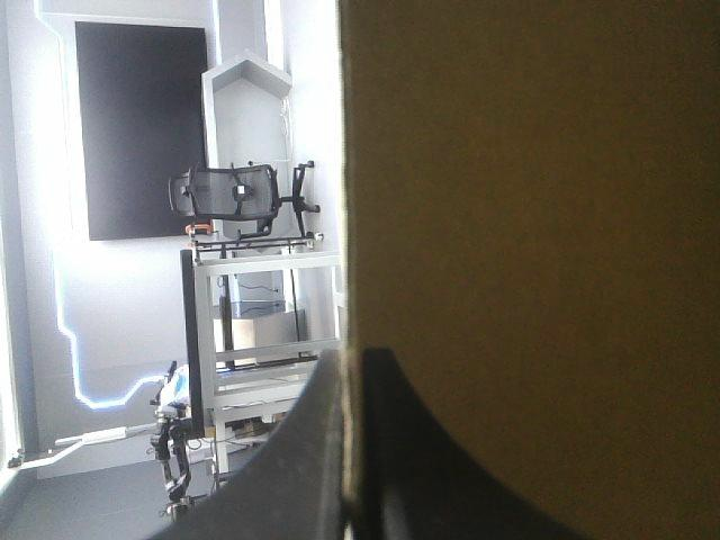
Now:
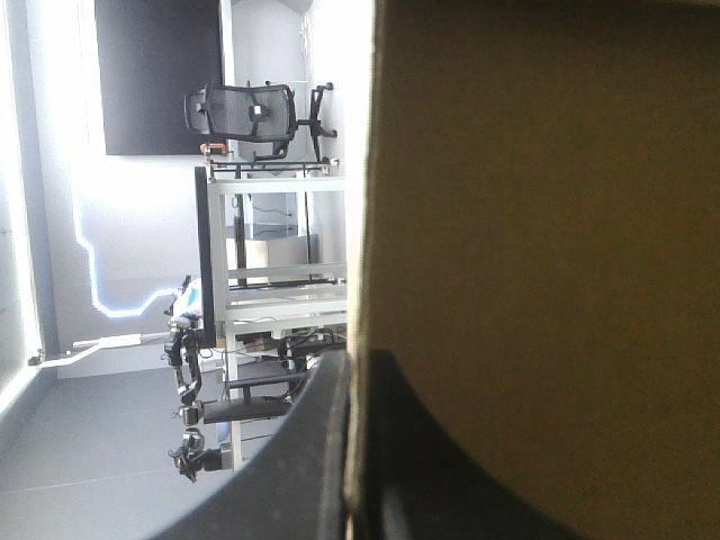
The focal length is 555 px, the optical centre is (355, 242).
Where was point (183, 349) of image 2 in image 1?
[171, 440]
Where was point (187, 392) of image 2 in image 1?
[175, 487]
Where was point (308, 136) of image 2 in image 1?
[292, 212]
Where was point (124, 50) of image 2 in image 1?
[108, 139]
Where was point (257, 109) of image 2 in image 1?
[240, 189]
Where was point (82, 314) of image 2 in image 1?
[64, 408]
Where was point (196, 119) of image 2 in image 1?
[180, 202]
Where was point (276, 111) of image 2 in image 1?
[259, 190]
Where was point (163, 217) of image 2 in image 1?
[148, 301]
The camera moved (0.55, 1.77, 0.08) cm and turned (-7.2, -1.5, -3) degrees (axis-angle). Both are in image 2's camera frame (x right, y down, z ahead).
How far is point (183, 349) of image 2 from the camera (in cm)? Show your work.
Match in image 1: (171, 440)
Lens distortion: small
Corrected for the turn = (171, 440) rotated by (7.2, 1.5, 3) degrees = (185, 354)
Disparity in y = 354 − 349 = 5 px, too small to triangulate
Depth ≈ 208.5 cm
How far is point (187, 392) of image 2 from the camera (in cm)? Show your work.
Match in image 1: (175, 487)
Lens distortion: small
Corrected for the turn = (175, 487) rotated by (7.2, 1.5, 3) degrees = (188, 397)
Disparity in y = 397 − 392 = 5 px, too small to triangulate
Depth ≈ 212.0 cm
